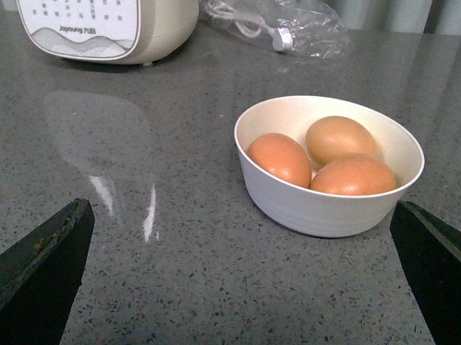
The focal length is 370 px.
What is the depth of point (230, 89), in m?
0.41
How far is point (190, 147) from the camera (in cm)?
31.3
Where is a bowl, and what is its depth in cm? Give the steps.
Position in the image: (314, 213)
Opposite edges: (241, 166), (423, 166)
Size in pixels = 423 - 241 = 182 px
Real size ~ 10.6 cm
Depth = focal length * real size / size in pixels = 370 * 10.6 / 182 = 21.5 cm
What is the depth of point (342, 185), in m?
0.21
